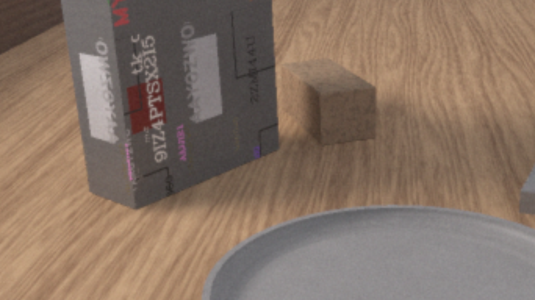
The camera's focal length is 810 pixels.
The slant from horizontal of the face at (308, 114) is 90°.
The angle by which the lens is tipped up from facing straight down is 71°.
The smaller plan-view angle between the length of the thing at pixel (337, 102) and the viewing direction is 14°.
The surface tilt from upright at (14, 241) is 90°.
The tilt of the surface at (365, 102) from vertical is 0°.
